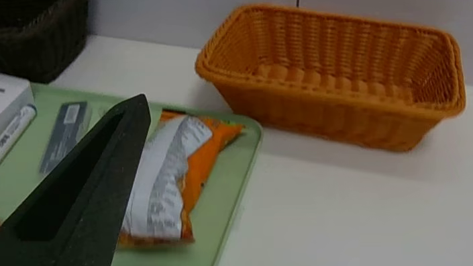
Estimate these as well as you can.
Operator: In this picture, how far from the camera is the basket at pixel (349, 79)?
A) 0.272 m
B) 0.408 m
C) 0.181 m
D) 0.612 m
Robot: D
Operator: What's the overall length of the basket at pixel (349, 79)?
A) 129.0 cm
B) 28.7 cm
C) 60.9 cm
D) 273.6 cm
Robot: B
